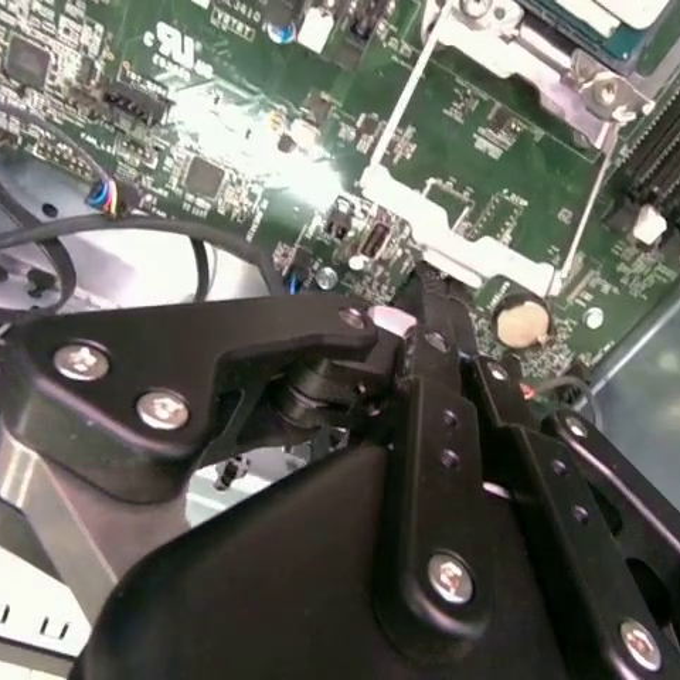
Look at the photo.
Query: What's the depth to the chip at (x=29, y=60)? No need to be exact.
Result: 7 inches
